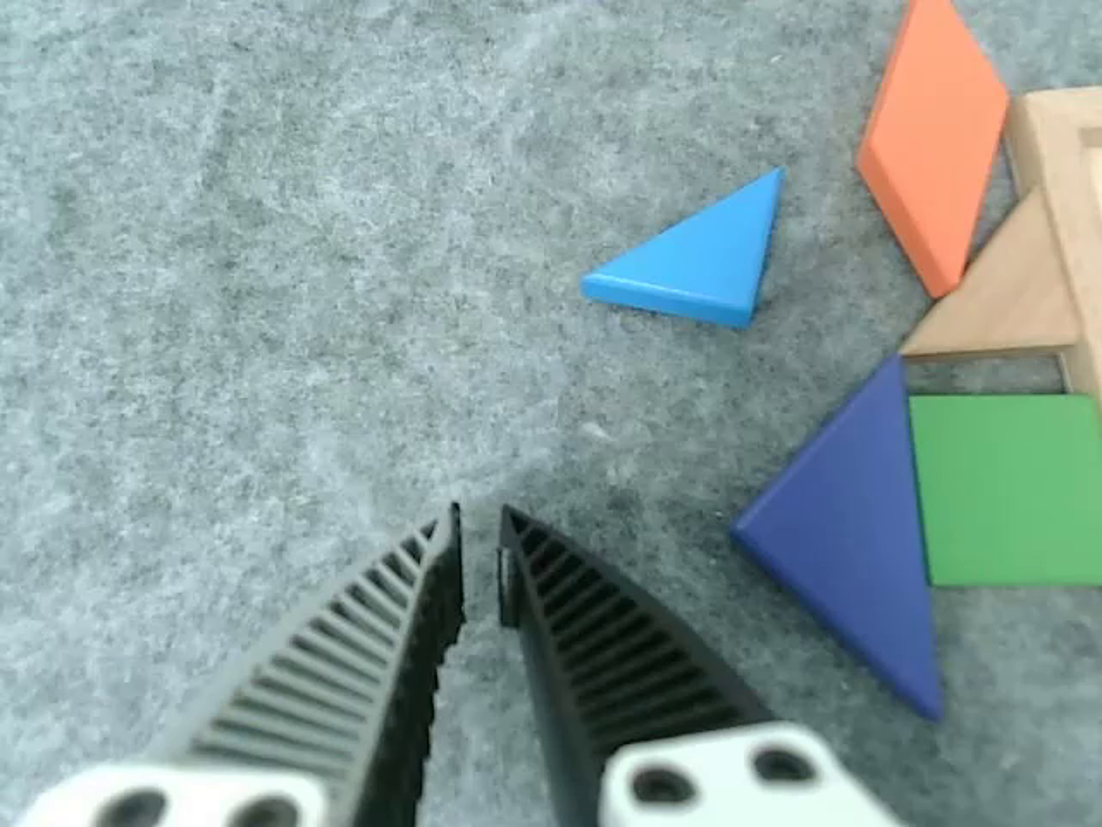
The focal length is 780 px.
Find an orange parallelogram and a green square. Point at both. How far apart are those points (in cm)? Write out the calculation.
Orange parallelogram: pixel (935, 130), depth: about 16.1 cm
Green square: pixel (1008, 488), depth: about 14.6 cm
Gap across the image: about 7.2 cm
Depth gap = 16.1 - 14.6 = 1.5 cm
Distance = sqrt(gap across the image^2 + depth gap^2) = sqrt(7.2^2 + 1.5^2) = 7.4 cm
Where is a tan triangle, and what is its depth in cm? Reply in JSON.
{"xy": [1008, 302], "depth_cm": 15.0}
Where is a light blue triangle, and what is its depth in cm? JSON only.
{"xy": [691, 266], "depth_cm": 15.4}
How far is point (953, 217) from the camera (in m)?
0.158
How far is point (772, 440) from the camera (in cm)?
15.8
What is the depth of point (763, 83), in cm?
17.2
